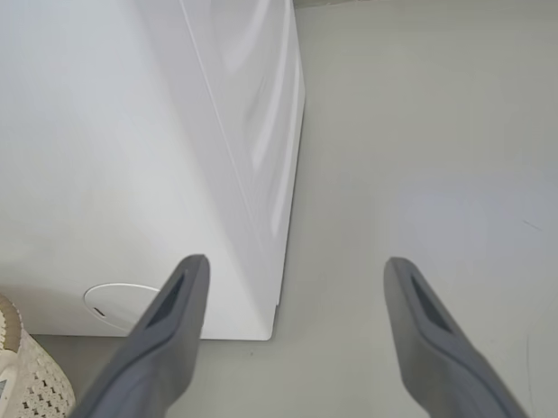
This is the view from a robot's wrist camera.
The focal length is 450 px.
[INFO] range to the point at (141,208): 11.0in
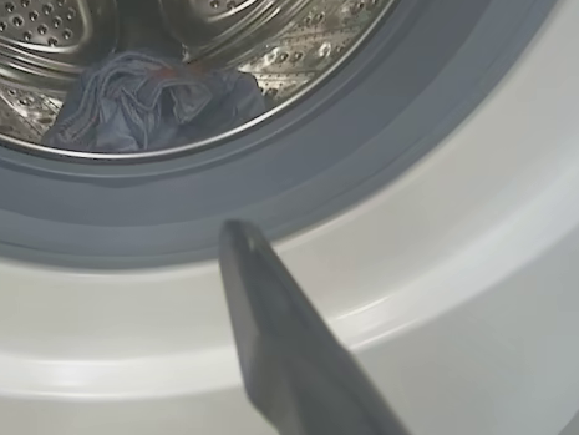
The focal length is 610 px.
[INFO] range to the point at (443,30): 10.6in
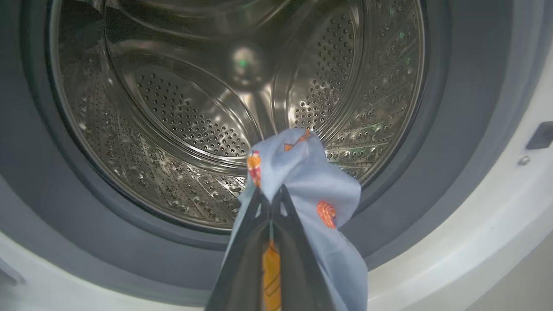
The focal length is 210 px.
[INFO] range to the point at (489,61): 4.4in
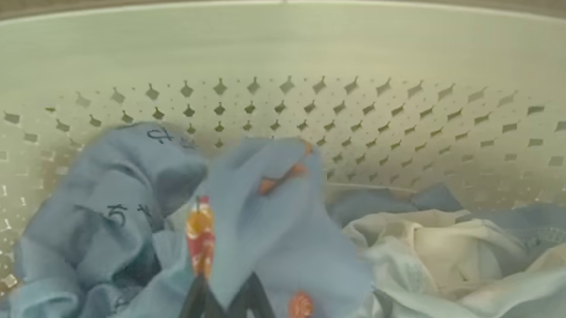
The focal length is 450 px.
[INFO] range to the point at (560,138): 7.0in
